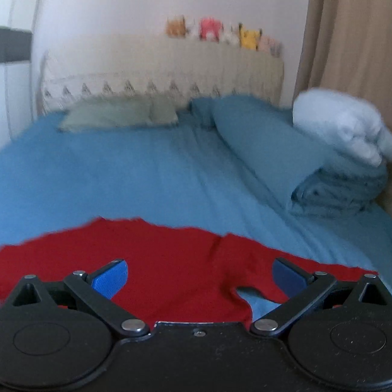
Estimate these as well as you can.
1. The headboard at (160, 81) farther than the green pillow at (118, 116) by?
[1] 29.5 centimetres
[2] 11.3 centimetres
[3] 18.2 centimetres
1
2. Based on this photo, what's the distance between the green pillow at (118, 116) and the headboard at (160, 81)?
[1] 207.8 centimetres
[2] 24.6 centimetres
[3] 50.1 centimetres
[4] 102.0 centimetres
3
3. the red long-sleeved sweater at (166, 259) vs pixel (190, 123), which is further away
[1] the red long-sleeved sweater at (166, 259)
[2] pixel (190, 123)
2
